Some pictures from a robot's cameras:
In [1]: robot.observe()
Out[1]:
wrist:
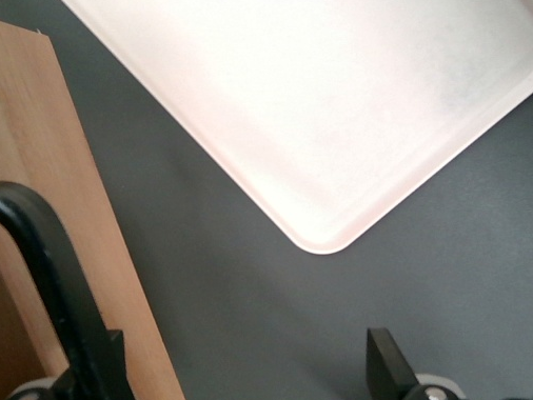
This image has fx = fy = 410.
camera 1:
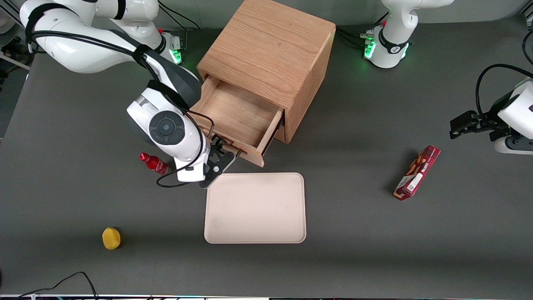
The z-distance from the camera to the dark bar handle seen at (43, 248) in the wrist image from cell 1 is 0.099 meters.
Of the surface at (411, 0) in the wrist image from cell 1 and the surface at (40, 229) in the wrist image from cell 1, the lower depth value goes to the surface at (40, 229) in the wrist image from cell 1.
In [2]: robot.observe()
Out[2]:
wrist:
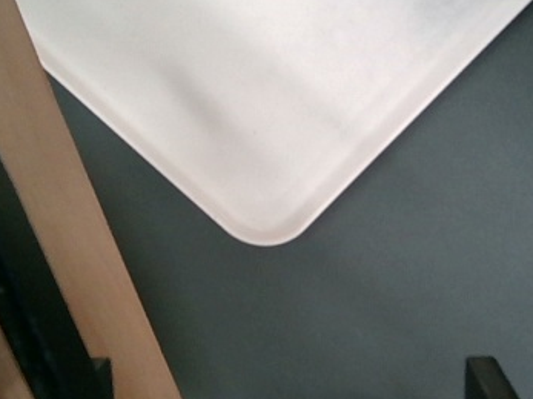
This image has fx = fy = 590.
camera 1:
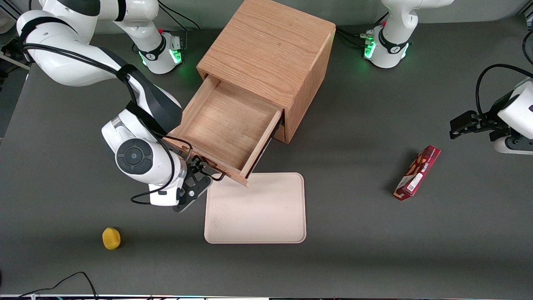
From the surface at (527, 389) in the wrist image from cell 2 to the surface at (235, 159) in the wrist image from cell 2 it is 0.246 meters.
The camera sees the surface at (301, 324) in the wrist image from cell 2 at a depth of 0.399 meters.
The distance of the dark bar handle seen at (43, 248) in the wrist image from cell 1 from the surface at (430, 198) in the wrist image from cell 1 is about 0.326 meters.
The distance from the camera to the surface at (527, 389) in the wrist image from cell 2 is 0.386 meters.
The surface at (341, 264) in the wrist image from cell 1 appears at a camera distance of 0.380 meters.
